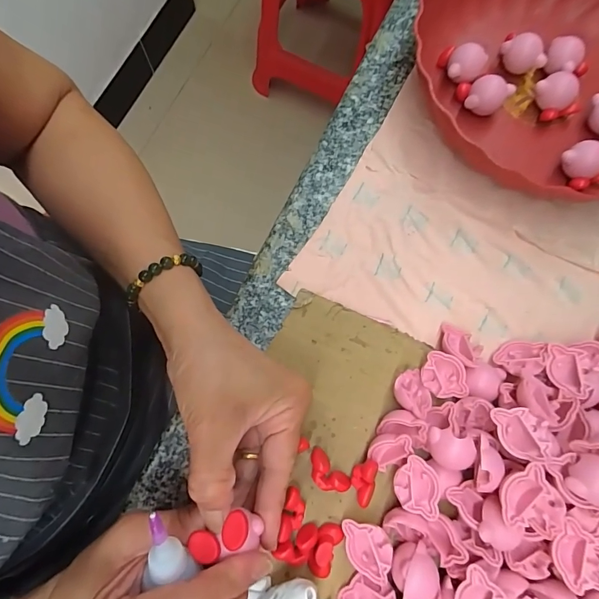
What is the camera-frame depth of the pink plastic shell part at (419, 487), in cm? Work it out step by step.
Opposite edges: (416, 455), (416, 514)
Actual span across the line of sight ≈ 3.7 cm
Apparent span = 514 - 455 = 59 px
Focal length ≈ 390 px
Distance from the camera = focal length * actual span / apparent span = 390 * 3.7 / 59 = 24.5 cm
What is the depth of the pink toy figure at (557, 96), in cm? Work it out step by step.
Opposite edges: (556, 71), (556, 118)
Actual span across the line of sight ≈ 3.9 cm
Apparent span = 118 - 71 = 47 px
Distance from the camera = focal length * actual span / apparent span = 390 * 3.9 / 47 = 32.4 cm
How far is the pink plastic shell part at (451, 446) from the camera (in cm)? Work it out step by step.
Opposite edges: (427, 449), (476, 449)
Actual span across the line of sight ≈ 3.1 cm
Apparent span = 476 - 427 = 49 px
Distance from the camera = focal length * actual span / apparent span = 390 * 3.1 / 49 = 24.7 cm
